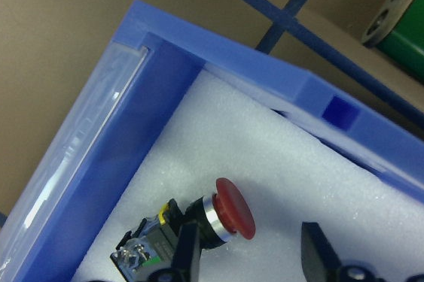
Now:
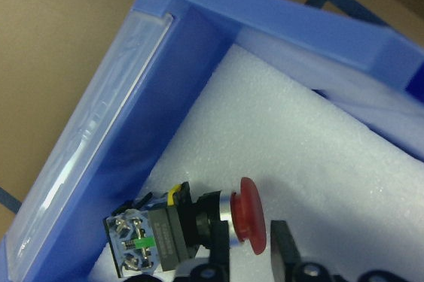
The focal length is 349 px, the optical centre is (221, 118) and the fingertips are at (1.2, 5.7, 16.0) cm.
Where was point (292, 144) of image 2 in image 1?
[255, 156]
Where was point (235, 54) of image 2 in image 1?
[204, 78]
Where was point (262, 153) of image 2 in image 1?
[229, 164]
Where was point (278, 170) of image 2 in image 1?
[243, 179]
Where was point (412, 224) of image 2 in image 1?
[360, 225]
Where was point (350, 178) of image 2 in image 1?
[306, 186]
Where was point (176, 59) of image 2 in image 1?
[152, 84]
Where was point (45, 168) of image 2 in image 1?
[29, 184]
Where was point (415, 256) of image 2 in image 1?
[364, 253]
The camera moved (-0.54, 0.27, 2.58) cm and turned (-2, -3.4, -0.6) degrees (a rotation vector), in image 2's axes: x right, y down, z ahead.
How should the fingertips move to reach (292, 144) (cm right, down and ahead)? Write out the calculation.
Match in image 1: (255, 156)
Lens distortion: small
With the camera's turn undone = (255, 156) rotated by (2, 3.4, 0.6) degrees = (276, 144)
Shift in x = 276 - 292 = -16 px
Pixels from centre = 276 - 221 = 55 px
Depth = (focal length * move right - pixels from centre * move ahead) / shift = (349 * (-0.54) - 55 * 2.58) / (-16) = (-188.46 - 141.9) / (-16) = -330.36 / (-16) = 20.6 cm
Right of the camera = (x - centre x) * depth / focal length = (292 - 221) * 20.6 / 349 = 4.2 cm
Down from the camera = (y - centre y) * depth / focal length = (144 - 118) * 20.6 / 349 = 1.5 cm
Offset = (right, down, depth) - fingertips = (4.2, 1.5, 20.6) - (1.2, 5.7, 16.0) = (3.0, -4.2, 4.6) cm
Would closing now pinch that exact spot? no
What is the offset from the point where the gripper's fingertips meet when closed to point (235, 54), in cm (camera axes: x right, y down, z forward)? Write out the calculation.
Match in image 1: (204, 78)
Lens distortion: small
With the camera's turn undone = (204, 78) rotated by (2, 3.4, 0.6) degrees = (225, 66)
Shift in y = 66 - 54 = 12 px
Pixels from centre = 66 - 118 = -52 px
Depth = (focal length * move down - pixels from centre * move ahead) / shift = (349 * 0.27 - (-52) * 2.58) / 12 = (94.23 - (-134.16)) / 12 = 228.39 / 12 = 19.0 cm
Right of the camera = (x - centre x) * depth / focal length = (235 - 221) * 19.0 / 349 = 0.8 cm
Down from the camera = (y - centre y) * depth / focal length = (54 - 118) * 19.0 / 349 = -3.5 cm
Offset = (right, down, depth) - fingertips = (0.8, -3.5, 19.0) - (1.2, 5.7, 16.0) = (-0.4, -9.2, 3.0) cm
Would closing now pinch that exact spot? no
